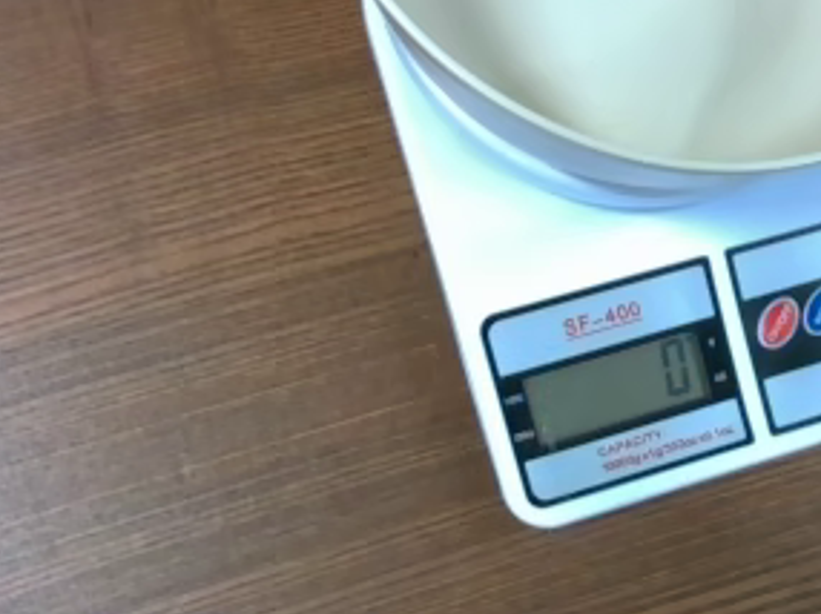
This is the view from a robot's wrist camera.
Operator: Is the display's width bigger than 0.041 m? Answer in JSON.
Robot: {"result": false}
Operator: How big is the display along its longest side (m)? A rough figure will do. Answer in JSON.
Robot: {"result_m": 0.05}
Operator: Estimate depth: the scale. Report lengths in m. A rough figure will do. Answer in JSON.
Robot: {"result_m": 0.26}
